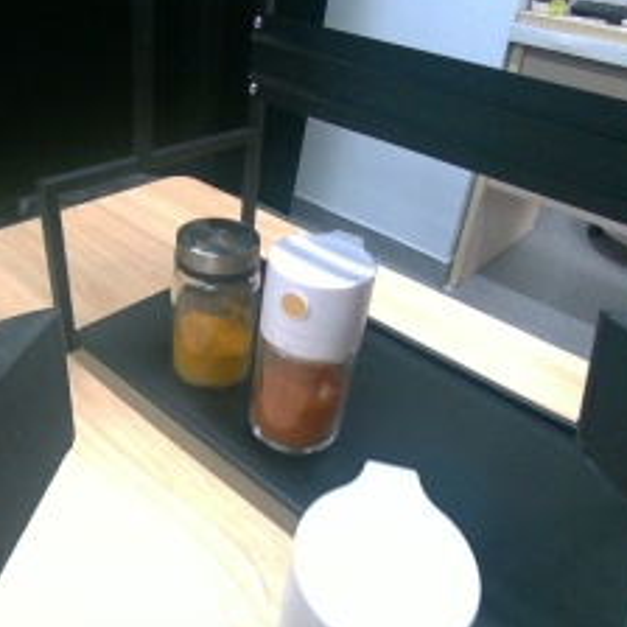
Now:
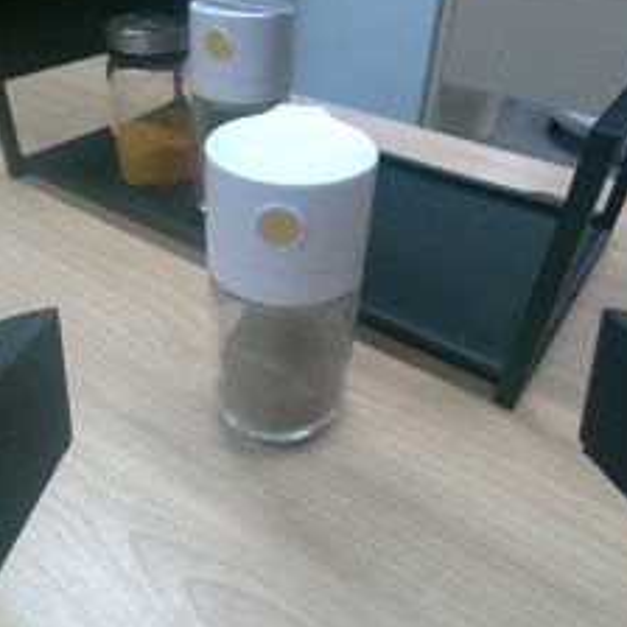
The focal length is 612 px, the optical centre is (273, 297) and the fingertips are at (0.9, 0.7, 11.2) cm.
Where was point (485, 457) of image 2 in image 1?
out of view
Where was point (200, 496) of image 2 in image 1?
out of view
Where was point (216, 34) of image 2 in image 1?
[295, 298]
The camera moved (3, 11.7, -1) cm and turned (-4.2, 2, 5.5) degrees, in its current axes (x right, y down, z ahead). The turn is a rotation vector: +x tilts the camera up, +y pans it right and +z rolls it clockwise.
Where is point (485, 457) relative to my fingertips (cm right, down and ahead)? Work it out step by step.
Same point in image 1: out of view, so can't triangulate
Estimated depth ≈ 27.1 cm
Right of the camera = (x - centre x) * depth / focal length = (485 - 273) * 27.1 / 612 = 9.4 cm
Down from the camera = (y - centre y) * depth / focal length = (457 - 297) * 27.1 / 612 = 7.1 cm
Offset = (right, down, depth) - fingertips = (9.4, 7.1, 27.1) - (0.9, 0.7, 11.2) = (8.5, 6.4, 15.9) cm
Would the fingertips close on that exact spot? no
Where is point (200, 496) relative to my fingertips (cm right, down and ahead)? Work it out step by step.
Same point in image 1: out of view, so can't triangulate
Estimated depth ≈ 25.0 cm
Right of the camera = (x - centre x) * depth / focal length = (200 - 273) * 25.0 / 612 = -3.0 cm
Down from the camera = (y - centre y) * depth / focal length = (496 - 297) * 25.0 / 612 = 8.1 cm
Offset = (right, down, depth) - fingertips = (-3.0, 8.1, 25.0) - (0.9, 0.7, 11.2) = (-3.9, 7.4, 13.8) cm
Would the fingertips close on that exact spot? no
